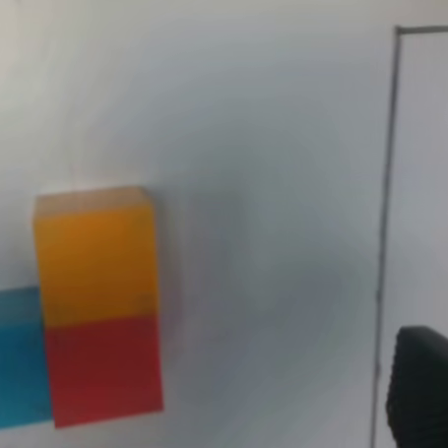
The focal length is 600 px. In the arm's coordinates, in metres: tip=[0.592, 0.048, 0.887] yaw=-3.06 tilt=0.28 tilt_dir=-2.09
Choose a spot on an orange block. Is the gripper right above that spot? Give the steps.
Orange block: pixel (96, 241)
Where the gripper would land: (112, 260)
Error right in the image ≈ -0.005 m
Error up in the image ≈ 0.006 m
Image right, in the arm's axes = (cos(yaw), sin(yaw)) = (cos(-3.06), sin(-3.06)) = (-0.997, -0.082)
Image up, in the arm's axes = (-sin(yaw), cos(yaw)) = (0.082, -0.997)
Move = error right × image right + error up × image up = -0.005 × (-0.997, -0.082) + 0.006 × (0.082, -0.997) = (0.005, -0.006) m
New position = tip + move = (0.592, 0.048) + (0.005, -0.006) = (0.597, 0.042) m
Length of the move = √(0.005² + (-0.006)²) = 0.008 m
Lined up (within 0.02 m)? 0.008 < 0.02, so yes
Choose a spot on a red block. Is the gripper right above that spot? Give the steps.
Red block: pixel (104, 363)
Where the gripper would land: (112, 260)
Error right in the image ≈ -0.002 m
Error up in the image ≈ -0.037 m
Image right, in the arm's axes = (cos(yaw), sin(yaw)) = (cos(-3.06), sin(-3.06)) = (-0.997, -0.082)
Image up, in the arm's axes = (-sin(yaw), cos(yaw)) = (0.082, -0.997)
Move = error right × image right + error up × image up = -0.002 × (-0.997, -0.082) + (-0.037) × (0.082, -0.997) = (-0.001, 0.037) m
New position = tip + move = (0.592, 0.048) + (-0.001, 0.037) = (0.591, 0.085) m
Length of the move = √((-0.001)² + 0.037²) = 0.037 m
Lined up (within 0.02 m)? 0.037 ≥ 0.02, so no
